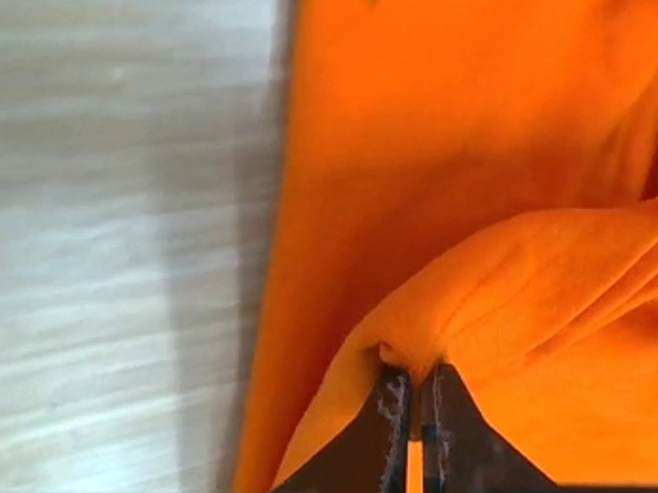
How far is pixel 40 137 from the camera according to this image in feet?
0.53

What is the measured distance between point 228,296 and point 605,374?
0.11m

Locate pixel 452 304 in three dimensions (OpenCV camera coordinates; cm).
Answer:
(2.6, 1.2, 15.6)

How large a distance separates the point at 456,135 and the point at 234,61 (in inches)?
2.25

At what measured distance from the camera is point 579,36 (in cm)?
18.7

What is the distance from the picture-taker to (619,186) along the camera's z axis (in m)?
0.21

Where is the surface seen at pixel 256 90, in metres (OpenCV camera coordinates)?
(-0.016, -0.035, 0.173)

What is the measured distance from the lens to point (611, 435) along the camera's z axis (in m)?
0.23

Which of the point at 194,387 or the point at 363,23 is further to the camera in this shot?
the point at 194,387

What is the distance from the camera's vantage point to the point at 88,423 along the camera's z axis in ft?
0.65

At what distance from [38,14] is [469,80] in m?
0.09

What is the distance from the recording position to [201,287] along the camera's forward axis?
0.19 meters

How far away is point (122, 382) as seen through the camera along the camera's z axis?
0.642ft

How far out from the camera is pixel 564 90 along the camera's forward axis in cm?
19.2

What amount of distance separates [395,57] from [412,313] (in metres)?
0.06

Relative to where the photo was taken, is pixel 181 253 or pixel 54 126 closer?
pixel 54 126

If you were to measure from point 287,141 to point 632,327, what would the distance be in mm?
112

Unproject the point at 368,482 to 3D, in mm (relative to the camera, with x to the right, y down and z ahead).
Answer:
(5, 27, 84)

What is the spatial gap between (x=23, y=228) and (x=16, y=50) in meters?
0.04

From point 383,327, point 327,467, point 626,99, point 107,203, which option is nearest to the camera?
point 327,467

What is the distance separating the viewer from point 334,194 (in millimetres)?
184

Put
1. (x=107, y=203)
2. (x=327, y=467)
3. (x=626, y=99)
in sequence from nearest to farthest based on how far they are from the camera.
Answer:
(x=327, y=467) → (x=107, y=203) → (x=626, y=99)

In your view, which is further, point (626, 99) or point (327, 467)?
point (626, 99)
